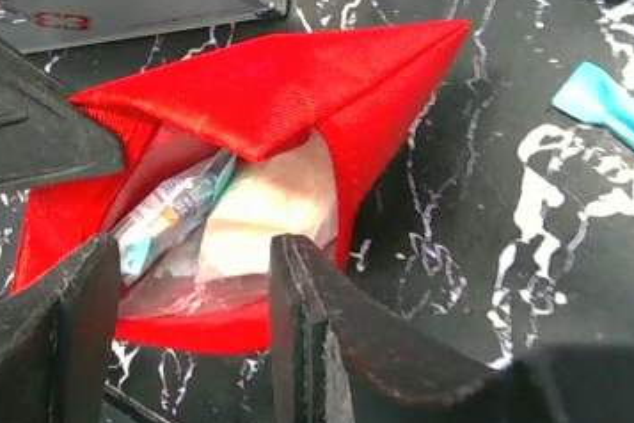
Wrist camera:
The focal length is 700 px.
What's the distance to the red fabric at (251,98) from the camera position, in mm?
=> 198 mm, roughly.
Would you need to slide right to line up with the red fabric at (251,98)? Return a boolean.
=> True
